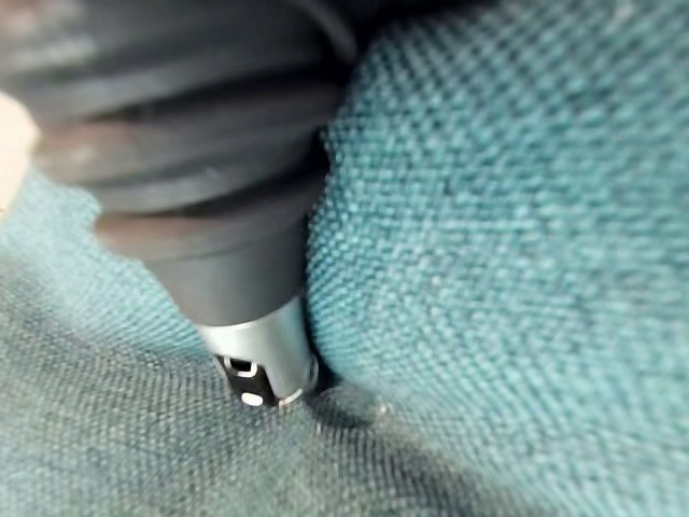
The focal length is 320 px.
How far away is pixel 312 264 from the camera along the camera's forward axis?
0.230 ft

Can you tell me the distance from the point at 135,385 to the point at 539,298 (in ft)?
0.313

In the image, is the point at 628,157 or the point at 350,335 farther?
the point at 350,335

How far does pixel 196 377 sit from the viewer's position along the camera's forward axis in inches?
3.46

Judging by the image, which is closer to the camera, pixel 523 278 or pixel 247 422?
pixel 523 278

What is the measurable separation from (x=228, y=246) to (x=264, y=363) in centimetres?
3.1

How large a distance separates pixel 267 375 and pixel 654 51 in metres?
0.085

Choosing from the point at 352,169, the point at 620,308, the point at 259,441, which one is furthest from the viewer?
the point at 259,441

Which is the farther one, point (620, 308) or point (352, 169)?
point (352, 169)

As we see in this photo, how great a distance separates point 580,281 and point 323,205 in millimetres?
44

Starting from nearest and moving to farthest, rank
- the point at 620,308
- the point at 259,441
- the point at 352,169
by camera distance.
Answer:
the point at 620,308, the point at 352,169, the point at 259,441

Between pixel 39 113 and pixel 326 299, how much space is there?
6.0 centimetres

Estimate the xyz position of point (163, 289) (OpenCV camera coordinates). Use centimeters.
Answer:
(-4.0, 0.4, 7.6)

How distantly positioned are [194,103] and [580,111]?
54 mm

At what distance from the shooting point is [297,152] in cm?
6.1

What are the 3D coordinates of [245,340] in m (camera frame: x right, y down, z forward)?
(-0.020, 0.016, 0.072)

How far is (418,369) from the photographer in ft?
0.212

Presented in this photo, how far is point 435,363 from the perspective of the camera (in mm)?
61

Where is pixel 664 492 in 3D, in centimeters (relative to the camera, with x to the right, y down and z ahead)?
(4.0, 2.7, 3.7)

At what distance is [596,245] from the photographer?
0.133ft

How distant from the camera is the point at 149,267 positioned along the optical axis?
66 millimetres

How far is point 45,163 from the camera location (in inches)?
2.33

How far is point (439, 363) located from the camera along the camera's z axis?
0.199 feet
